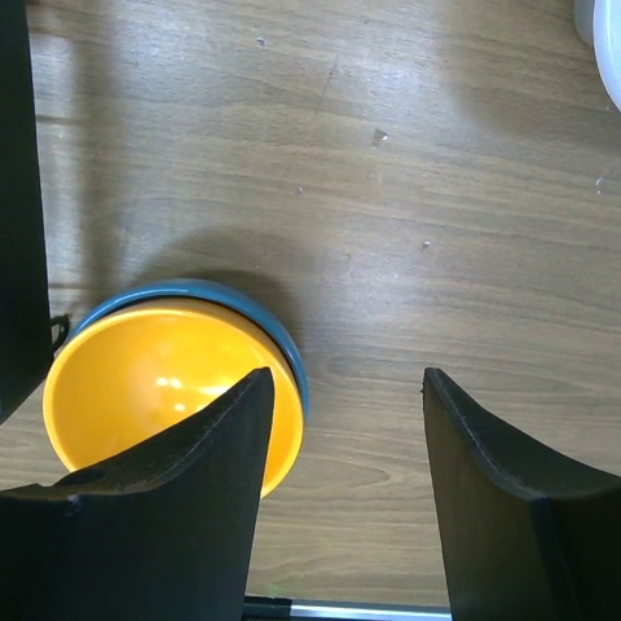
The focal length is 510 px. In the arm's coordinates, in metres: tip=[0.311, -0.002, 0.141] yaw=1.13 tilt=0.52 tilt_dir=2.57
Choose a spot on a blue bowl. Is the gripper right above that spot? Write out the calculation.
Blue bowl: at (177, 287)
Spot straight below the gripper: (336, 265)
Offset right in the image ≈ -0.070 m
Offset up in the image ≈ 0.003 m
Image right, in the arm's axes = (cos(yaw), sin(yaw)) = (cos(1.13), sin(1.13)) = (0.427, 0.904)
Image up, in the arm's axes = (-sin(yaw), cos(yaw)) = (-0.904, 0.427)
Move = offset right × image right + offset up × image up = -0.070 × (0.427, 0.904) + 0.003 × (-0.904, 0.427) = (-0.033, -0.062) m
New position = tip + move = (0.311, -0.002) + (-0.033, -0.062) = (0.278, -0.064) m
Distance to move = √((-0.033)² + (-0.062)²) = 0.070 m
Lined up (within 0.02 m)? 0.070 ≥ 0.02, so no
